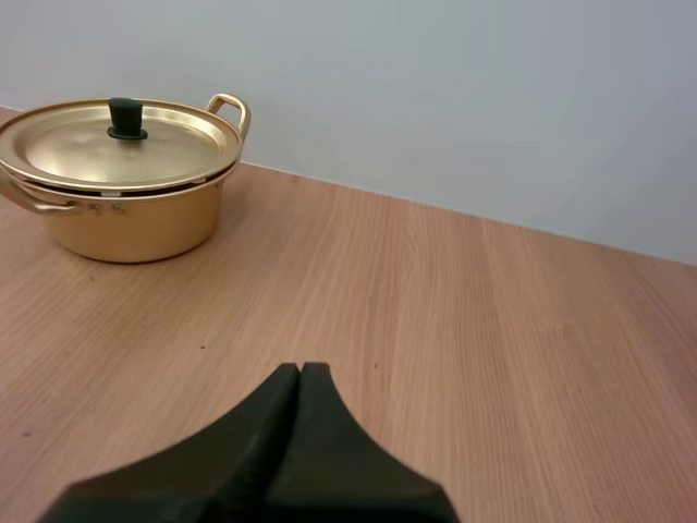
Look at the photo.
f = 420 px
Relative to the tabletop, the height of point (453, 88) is 12.9 cm.
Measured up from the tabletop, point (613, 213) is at 4.1 cm.
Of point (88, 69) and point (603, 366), point (88, 69) is higher.
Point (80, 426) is 0.0 cm above the tabletop.
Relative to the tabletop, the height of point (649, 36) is 20.4 cm.
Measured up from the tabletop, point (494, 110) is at 11.7 cm.
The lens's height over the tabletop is 21.8 cm.
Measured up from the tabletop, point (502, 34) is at 18.3 cm.
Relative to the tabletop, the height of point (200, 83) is 8.0 cm.
